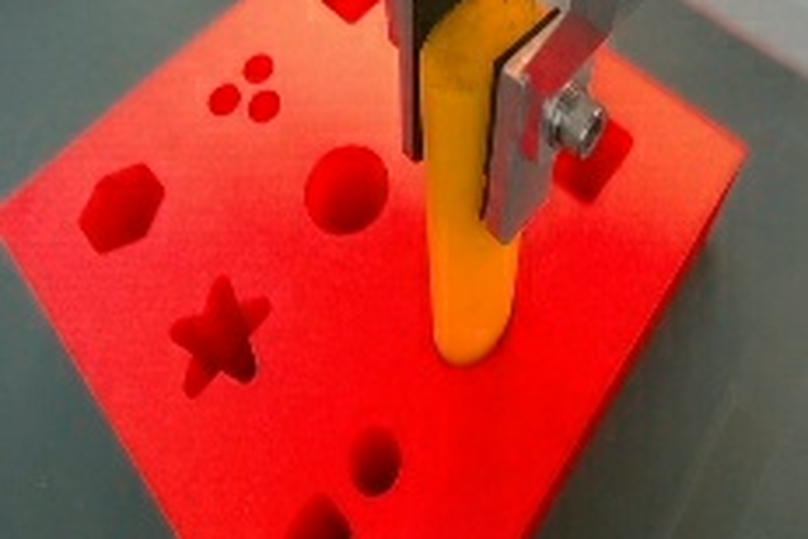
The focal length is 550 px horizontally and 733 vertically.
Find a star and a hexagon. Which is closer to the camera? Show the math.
Star: pixel (222, 341), depth ≈ 21.8 cm
Hexagon: pixel (124, 208), depth ≈ 24.4 cm
Compare the depths: 21.8 < 24.4
Answer: star
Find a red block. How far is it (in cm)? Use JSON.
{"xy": [592, 404], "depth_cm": 18.5}
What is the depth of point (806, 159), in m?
0.29
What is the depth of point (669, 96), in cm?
23.9
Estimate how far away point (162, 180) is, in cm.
23.3
